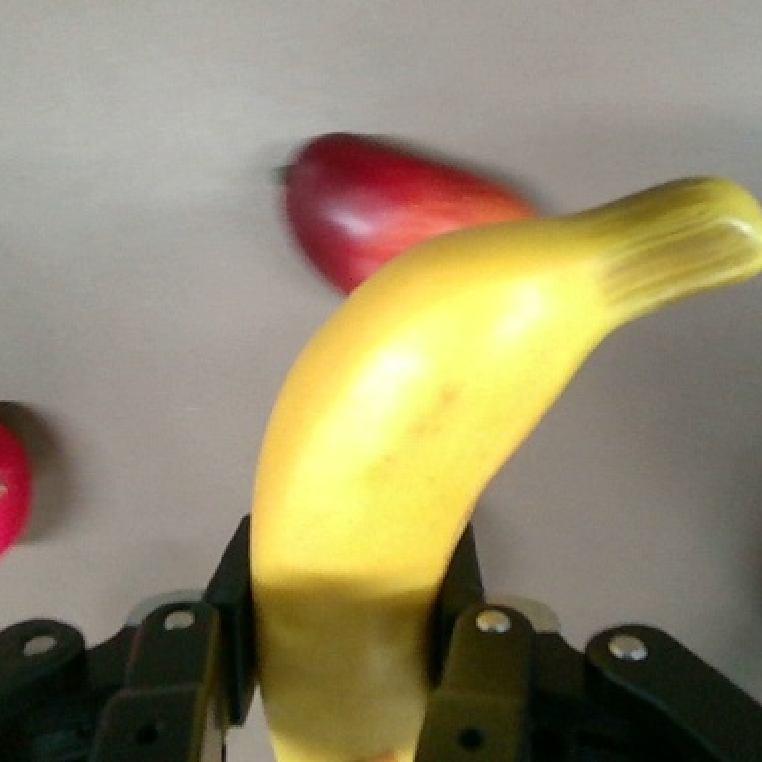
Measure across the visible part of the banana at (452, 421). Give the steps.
Physical span ~ 10.3 cm
Opposite edges: (261, 687), (609, 203)
Apparent span = sqrt((609 - 261)**2 + (687 - 203)**2) = 596 px
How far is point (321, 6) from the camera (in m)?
0.32
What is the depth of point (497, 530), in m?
0.36
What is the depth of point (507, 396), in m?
0.12
